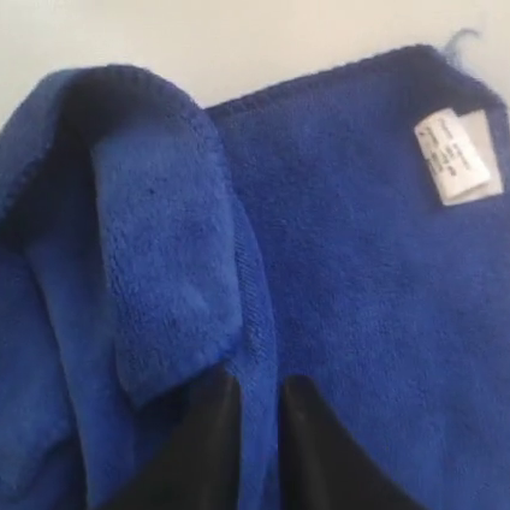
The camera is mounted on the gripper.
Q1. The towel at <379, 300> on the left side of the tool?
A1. nope

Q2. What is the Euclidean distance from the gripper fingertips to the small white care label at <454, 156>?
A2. 0.104 m

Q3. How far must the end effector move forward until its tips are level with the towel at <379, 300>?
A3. 0.064 m

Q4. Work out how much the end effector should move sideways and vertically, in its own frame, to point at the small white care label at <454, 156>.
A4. 0.060 m to the right and 0.040 m up

